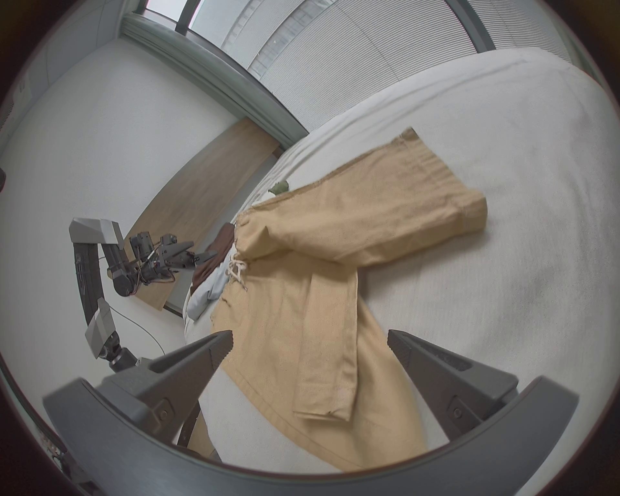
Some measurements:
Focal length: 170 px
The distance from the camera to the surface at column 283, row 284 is 9.6 in.
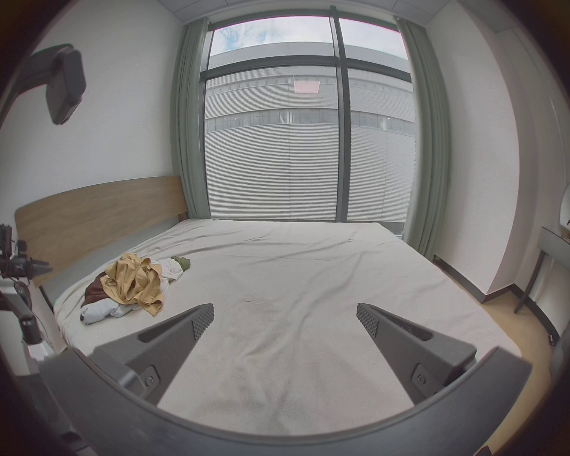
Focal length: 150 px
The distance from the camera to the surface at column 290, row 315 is 17.1 in.
